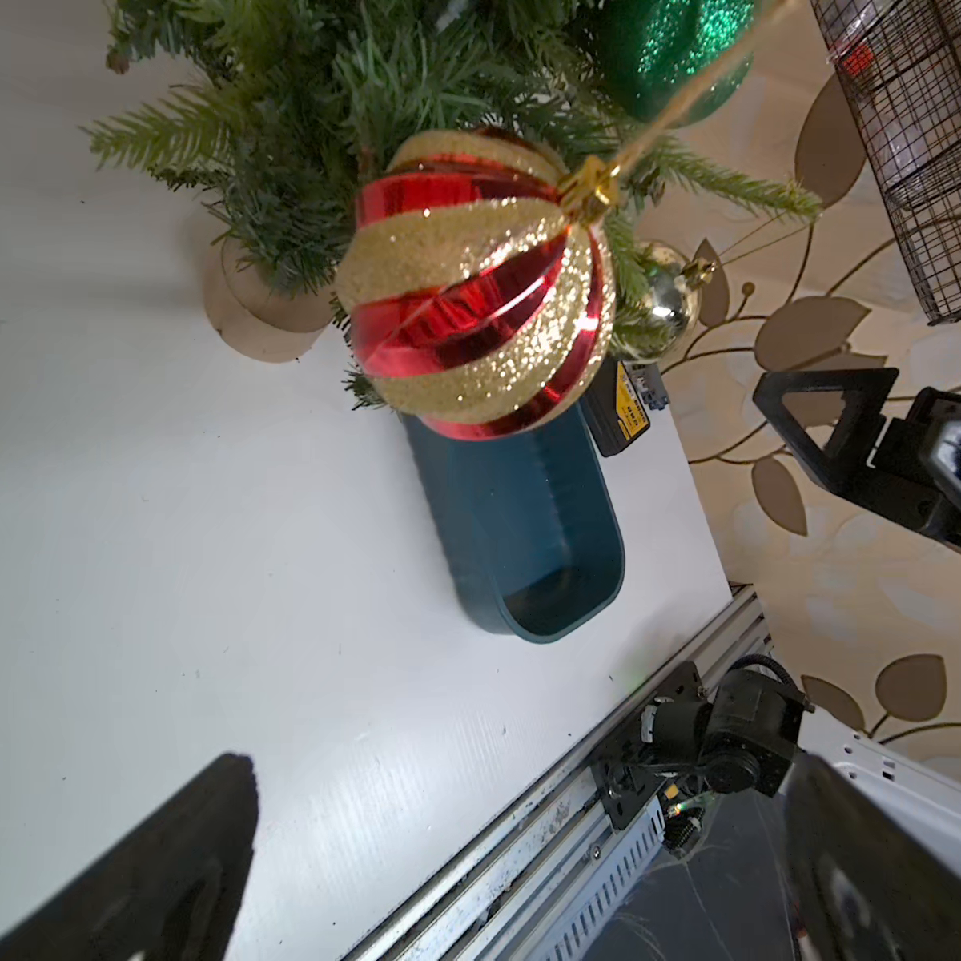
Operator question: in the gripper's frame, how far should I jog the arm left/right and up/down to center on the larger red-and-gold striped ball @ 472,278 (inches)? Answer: 0.4 in to the left and 2.8 in up
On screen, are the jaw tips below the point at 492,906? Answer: no
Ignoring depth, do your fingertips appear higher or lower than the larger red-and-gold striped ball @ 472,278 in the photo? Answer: lower
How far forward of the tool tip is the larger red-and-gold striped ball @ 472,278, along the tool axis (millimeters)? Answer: 60 mm
